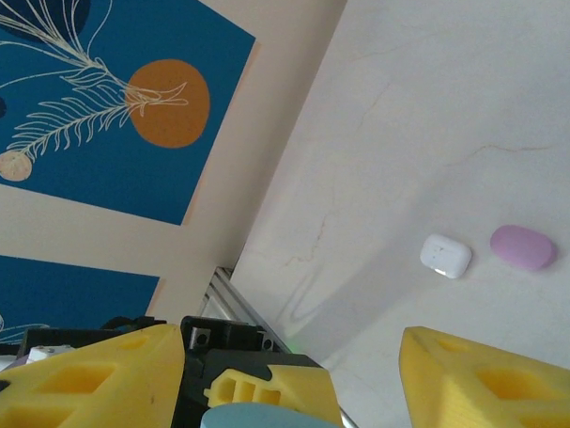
How far from the spot at pixel (x=543, y=216) is the spot at pixel (x=465, y=292), in cm? Roughly is fine.
12 cm

Estimate the distance from the camera to the spot at pixel (x=483, y=117). I need it in cm. Roughly is fine.
47 cm

The spot at pixel (x=328, y=168) vs the spot at pixel (x=543, y=216), which is nearer the lens?
The spot at pixel (x=543, y=216)

